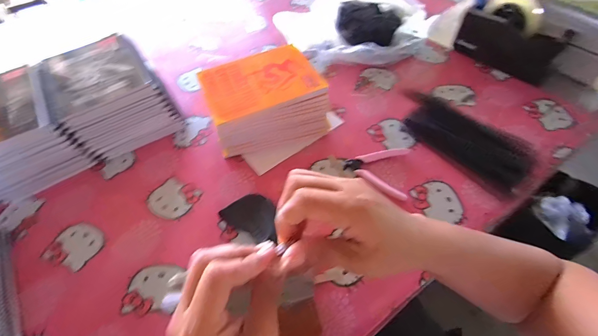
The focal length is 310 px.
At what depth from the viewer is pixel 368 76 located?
2.233ft

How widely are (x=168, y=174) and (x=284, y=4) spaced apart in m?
0.596

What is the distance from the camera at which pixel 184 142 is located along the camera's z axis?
60.0 centimetres

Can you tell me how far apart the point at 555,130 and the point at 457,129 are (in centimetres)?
18.5

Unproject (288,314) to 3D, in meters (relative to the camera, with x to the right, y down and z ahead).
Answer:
(-0.013, 0.190, 0.405)

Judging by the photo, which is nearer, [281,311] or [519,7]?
[281,311]

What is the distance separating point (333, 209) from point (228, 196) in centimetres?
35.7

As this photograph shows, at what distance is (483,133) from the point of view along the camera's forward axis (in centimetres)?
54.3

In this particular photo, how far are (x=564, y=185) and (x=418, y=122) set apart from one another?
1.178 m

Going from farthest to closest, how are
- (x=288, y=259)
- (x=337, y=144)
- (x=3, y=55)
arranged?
(x=3, y=55), (x=337, y=144), (x=288, y=259)

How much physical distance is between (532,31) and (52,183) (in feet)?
3.022

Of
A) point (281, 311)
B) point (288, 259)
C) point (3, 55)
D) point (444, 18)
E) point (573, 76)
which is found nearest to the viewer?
point (288, 259)

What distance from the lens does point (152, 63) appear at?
30.06 inches

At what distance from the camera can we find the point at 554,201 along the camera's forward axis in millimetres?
1041

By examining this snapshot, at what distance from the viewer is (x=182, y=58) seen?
0.766m

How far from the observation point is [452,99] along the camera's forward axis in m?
0.650

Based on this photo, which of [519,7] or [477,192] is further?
[519,7]

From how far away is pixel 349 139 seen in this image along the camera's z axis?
0.596 m

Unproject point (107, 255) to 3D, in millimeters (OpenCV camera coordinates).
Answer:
(-290, 133, 471)

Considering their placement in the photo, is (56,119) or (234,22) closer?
(56,119)

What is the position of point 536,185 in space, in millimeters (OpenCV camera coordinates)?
(392, 29, 514)

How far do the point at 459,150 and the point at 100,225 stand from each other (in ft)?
2.014

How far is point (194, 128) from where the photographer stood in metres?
0.626
